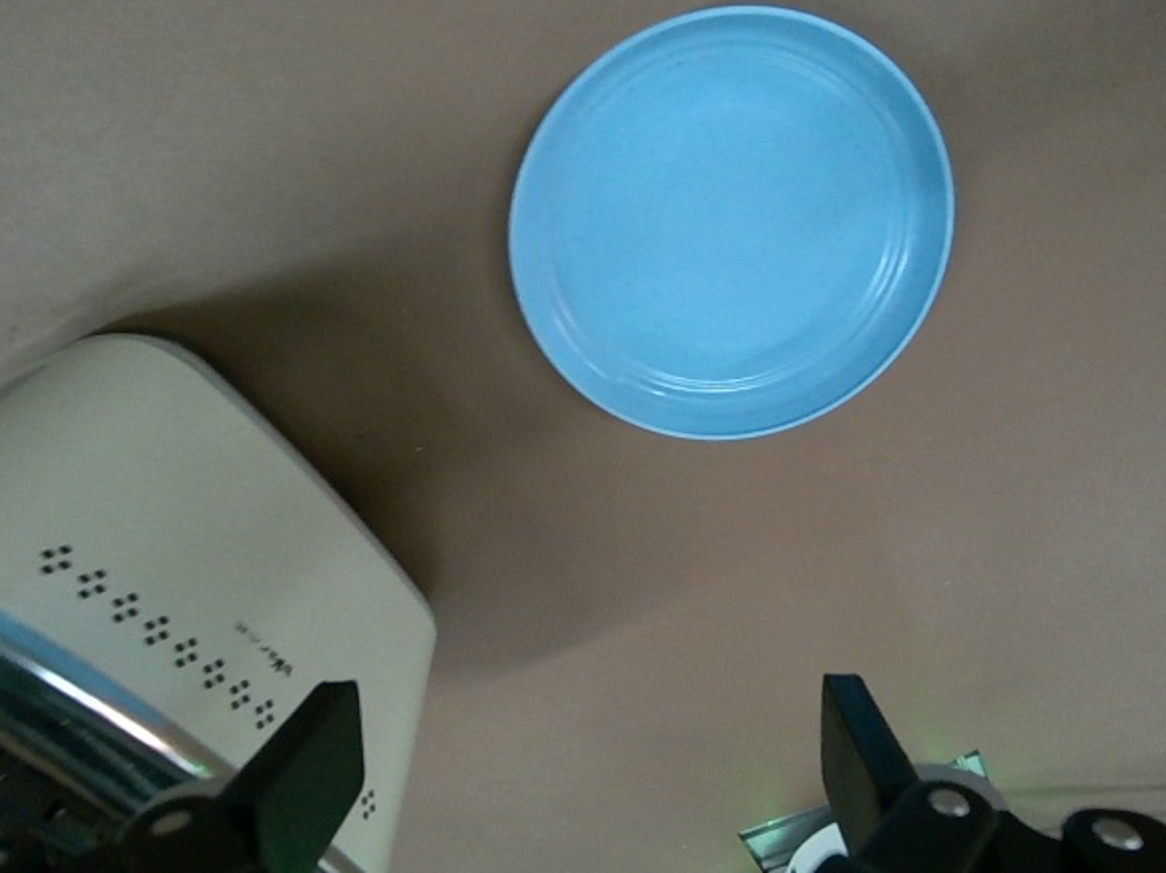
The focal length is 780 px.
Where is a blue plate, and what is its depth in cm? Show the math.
Location: (731, 205)
Edges: (510, 222), (952, 222)
Apparent size = 952 - 510 = 442 px
True size ~ 19.8 cm
Distance = focal length * true size / apparent size = 780 * 19.8 / 442 = 34.9 cm
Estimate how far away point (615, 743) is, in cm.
54.1
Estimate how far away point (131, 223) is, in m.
0.343
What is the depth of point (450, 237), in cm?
35.9
